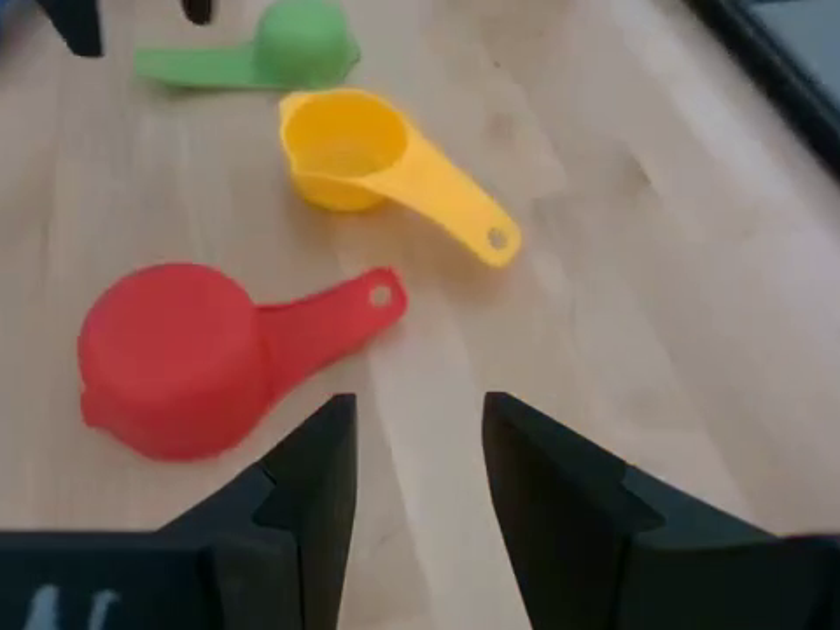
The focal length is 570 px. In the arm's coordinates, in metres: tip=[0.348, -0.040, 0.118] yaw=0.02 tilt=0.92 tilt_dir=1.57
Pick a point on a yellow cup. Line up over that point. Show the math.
Yellow cup: pixel (361, 149)
Spot straight below the gripper: (379, 542)
Gap right in the picture: about -0.009 m
Gap up in the picture: about 0.194 m
Picture right, in the arm's axes = (cos(yaw), sin(yaw)) = (cos(0.02), sin(0.02)) = (1.000, 0.020)
Picture up, in the arm's axes = (-sin(yaw), cos(yaw)) = (-0.020, 1.000)
Move = gap right * picture right + gap up * picture up = -0.009 * (1.000, 0.020) + 0.194 * (-0.020, 1.000) = (-0.013, 0.194) m
Goal = tip + move = (0.348, -0.040) + (-0.013, 0.194) = (0.335, 0.154) m
Length of the move = sqrt((-0.013)^2 + 0.194^2) = 0.194 m
Lined up before the move (within 0.02 m)? 0.194 >= 0.02, so no
